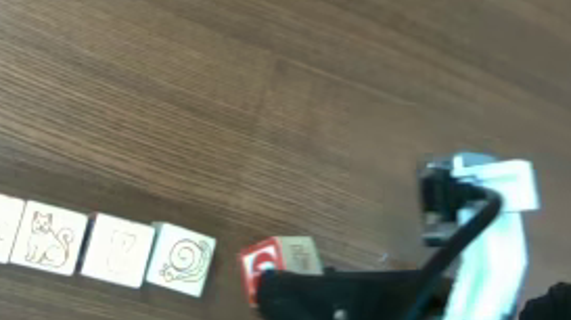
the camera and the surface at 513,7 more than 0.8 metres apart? no
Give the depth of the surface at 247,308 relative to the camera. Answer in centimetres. I'd estimate 39 centimetres.
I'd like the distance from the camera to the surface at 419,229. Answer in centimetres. The surface at 419,229 sits about 44 centimetres away.
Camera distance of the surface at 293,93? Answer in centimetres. It's about 41 centimetres away.
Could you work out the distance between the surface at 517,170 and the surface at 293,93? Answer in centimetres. The distance is about 15 centimetres.
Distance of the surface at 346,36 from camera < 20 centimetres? no
